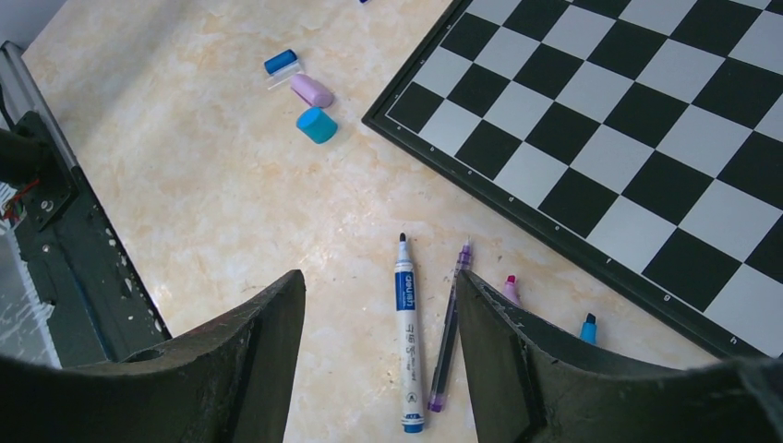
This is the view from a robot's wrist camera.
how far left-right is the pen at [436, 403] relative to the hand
right 3.4 cm

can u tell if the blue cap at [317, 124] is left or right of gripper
left

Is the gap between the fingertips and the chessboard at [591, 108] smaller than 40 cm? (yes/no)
yes

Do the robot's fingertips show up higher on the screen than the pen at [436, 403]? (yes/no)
yes

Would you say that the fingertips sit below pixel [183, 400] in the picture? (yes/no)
no

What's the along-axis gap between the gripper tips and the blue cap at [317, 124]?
20.8 cm

